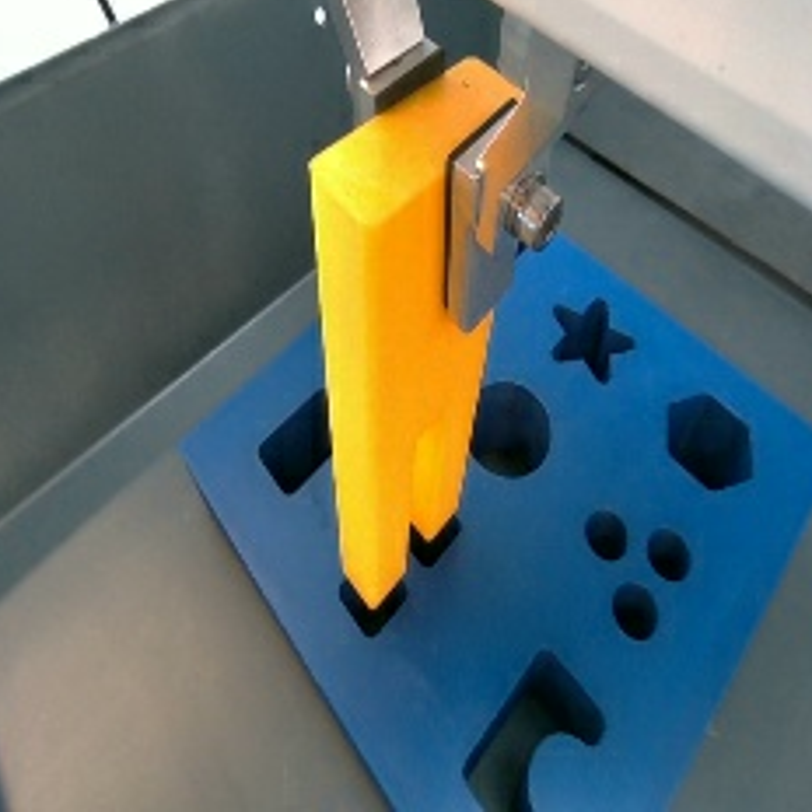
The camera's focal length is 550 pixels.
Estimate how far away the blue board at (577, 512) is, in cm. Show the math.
True size ≈ 23.9 cm
Edge pixels: (312, 676), (765, 397)
Size in the image = √((765 - 312)² + (676 - 397)²) = 532 px
Depth = focal length · true size / size in the image = 550 · 23.9 / 532 = 24.7 cm
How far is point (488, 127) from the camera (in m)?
0.119
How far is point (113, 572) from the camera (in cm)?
29.0
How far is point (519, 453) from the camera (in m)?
0.312
